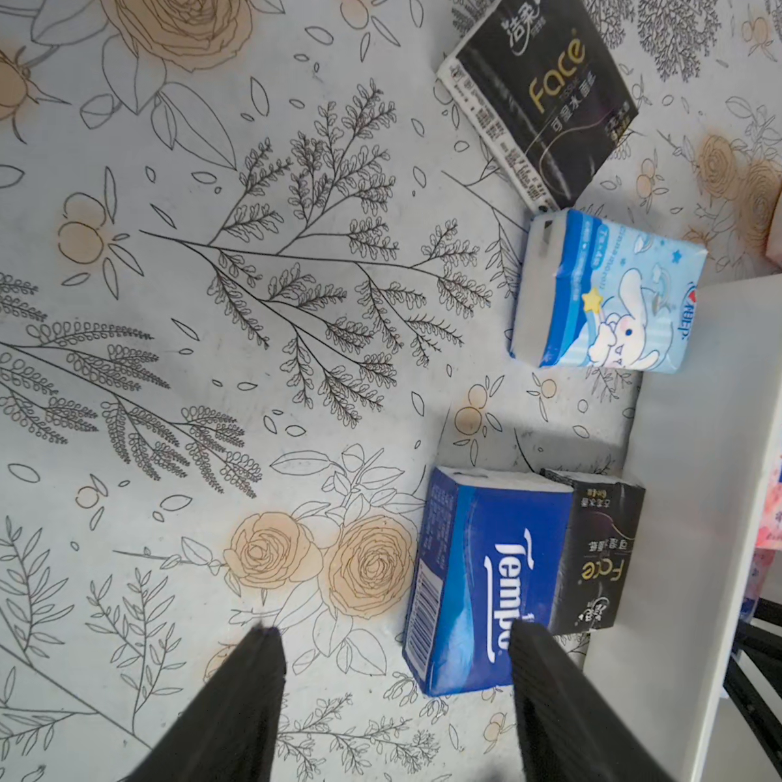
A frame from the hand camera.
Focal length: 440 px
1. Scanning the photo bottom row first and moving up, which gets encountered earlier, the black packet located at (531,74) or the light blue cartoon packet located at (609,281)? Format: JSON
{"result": "the light blue cartoon packet"}
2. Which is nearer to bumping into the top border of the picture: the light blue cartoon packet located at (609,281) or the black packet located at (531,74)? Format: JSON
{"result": "the black packet"}
